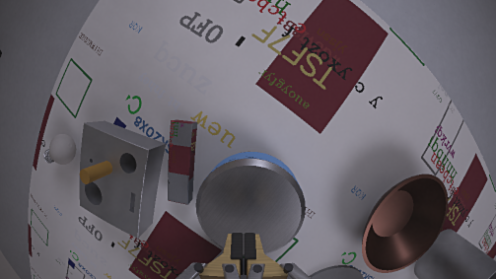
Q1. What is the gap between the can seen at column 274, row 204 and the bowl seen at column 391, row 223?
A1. 5.7 cm.

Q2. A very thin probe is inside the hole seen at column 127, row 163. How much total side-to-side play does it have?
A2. 1.8 cm.

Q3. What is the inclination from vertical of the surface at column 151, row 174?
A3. 0 degrees.

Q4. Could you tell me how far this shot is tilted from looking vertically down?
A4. 8 degrees.

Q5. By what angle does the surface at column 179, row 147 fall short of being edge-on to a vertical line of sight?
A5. 90 degrees.

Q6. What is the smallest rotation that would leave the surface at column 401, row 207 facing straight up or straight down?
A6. 0 degrees.

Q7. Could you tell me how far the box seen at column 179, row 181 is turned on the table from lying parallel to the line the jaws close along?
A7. 84 degrees.

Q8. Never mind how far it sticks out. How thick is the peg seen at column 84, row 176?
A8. 1.2 cm.

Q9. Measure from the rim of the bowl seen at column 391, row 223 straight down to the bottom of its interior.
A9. 3.2 cm.

